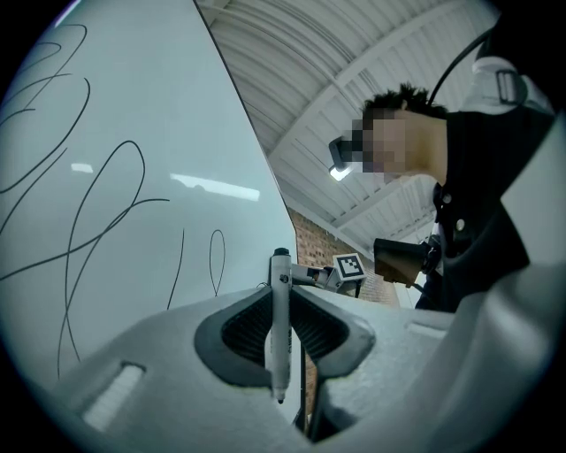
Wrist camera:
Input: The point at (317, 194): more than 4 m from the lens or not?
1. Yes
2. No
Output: 2
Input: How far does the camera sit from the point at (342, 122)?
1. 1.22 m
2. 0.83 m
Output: 1
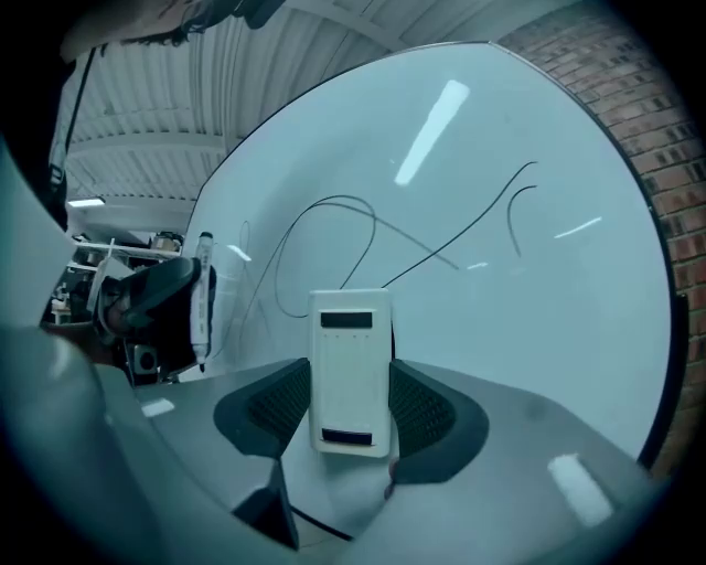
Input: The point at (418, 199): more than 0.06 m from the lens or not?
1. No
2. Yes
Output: 2
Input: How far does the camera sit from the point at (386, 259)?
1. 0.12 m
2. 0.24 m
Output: 1
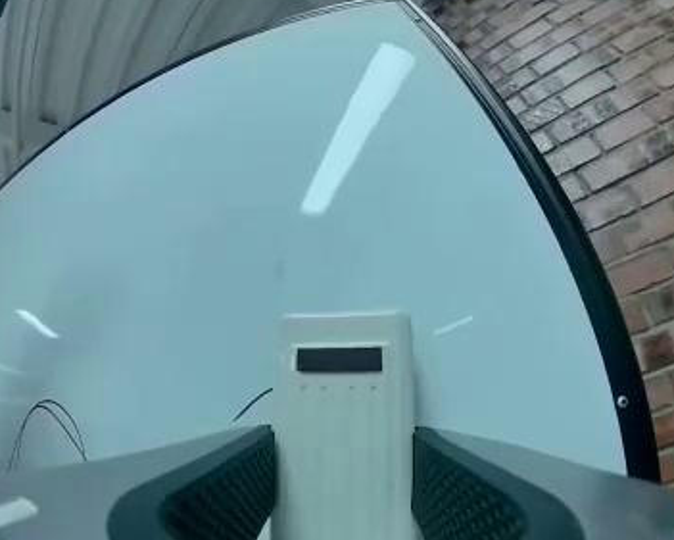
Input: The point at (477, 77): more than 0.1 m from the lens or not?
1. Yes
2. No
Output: 1
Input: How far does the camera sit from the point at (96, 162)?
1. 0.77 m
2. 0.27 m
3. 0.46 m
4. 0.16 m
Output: 2
